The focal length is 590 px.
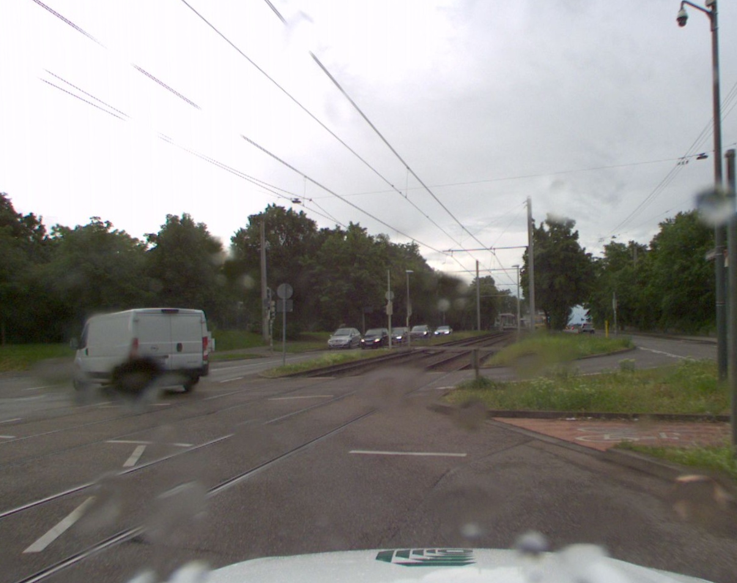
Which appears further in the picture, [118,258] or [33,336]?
[33,336]

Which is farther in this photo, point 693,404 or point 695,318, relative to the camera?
point 695,318

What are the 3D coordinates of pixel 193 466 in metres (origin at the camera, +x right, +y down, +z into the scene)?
(-1.99, 2.01, 6.95)

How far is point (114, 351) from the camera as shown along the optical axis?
52.0 ft

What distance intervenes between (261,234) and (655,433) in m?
45.6

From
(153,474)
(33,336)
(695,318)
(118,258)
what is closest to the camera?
(153,474)

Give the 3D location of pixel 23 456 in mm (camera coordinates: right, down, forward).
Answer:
(-4500, 2161, 8118)

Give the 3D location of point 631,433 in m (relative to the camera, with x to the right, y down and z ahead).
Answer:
(3.47, 1.84, 7.46)

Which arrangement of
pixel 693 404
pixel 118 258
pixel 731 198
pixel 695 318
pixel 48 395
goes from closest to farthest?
pixel 731 198 < pixel 693 404 < pixel 48 395 < pixel 118 258 < pixel 695 318

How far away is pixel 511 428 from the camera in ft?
27.0

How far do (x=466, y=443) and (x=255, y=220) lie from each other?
5539cm

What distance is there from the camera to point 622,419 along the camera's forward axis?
8561 millimetres

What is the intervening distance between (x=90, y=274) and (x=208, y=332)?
25628 mm

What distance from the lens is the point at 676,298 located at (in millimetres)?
51712

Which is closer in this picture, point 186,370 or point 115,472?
point 115,472

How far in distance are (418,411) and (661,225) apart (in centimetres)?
5784

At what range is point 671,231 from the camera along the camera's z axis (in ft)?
171

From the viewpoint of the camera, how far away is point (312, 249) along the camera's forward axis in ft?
196

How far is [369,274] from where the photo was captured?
188 ft

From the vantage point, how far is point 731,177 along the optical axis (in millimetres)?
5418

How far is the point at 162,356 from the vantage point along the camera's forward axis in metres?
15.0

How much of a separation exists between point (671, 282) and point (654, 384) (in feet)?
166

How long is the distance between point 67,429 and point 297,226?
160 feet
